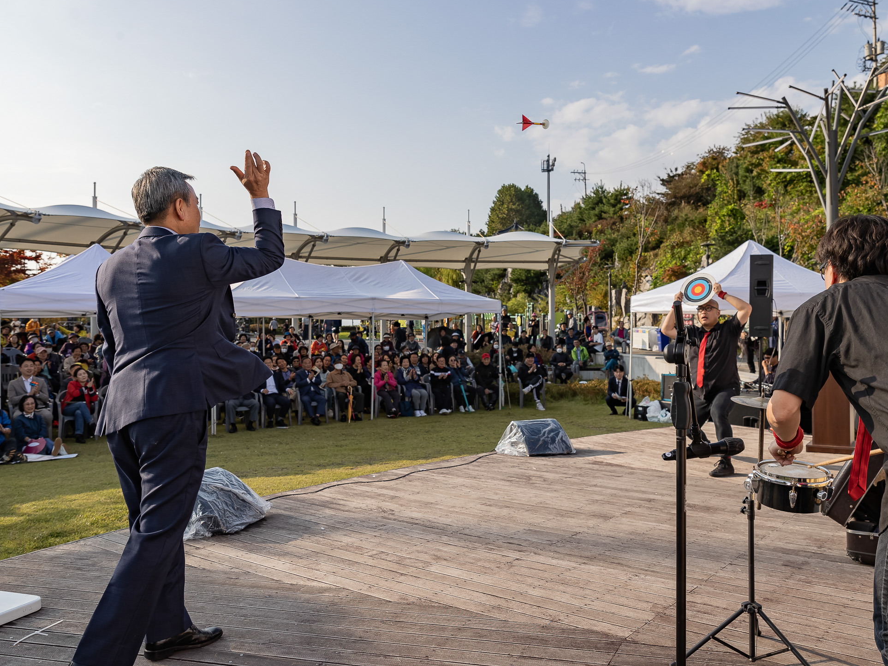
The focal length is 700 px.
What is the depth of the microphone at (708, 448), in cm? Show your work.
Opposite edges: (662, 456), (744, 444)
True size parallel to the image plane ≈ 32.9 cm
Apparent size = √((744 − 662)² + (456 − 444)²) = 83 px
Distance from the camera = focal length × true size / apparent size = 700 × 32.9 / 83 = 277.5 cm
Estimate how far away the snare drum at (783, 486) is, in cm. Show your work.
Opposite edges: (750, 475), (827, 494)
True size parallel to the image plane ≈ 28.5 cm
Apparent size = √((827 − 750)² + (494 − 475)²) = 79 px
Distance from the camera = focal length × true size / apparent size = 700 × 28.5 / 79 = 252.5 cm
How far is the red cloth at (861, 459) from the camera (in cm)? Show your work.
Opposite edges: (863, 423), (856, 500)
True size parallel to the image plane ≈ 22.5 cm
Apparent size = √((863 − 856)² + (500 − 423)²) = 77 px
Distance from the camera = focal length × true size / apparent size = 700 × 22.5 / 77 = 204.5 cm
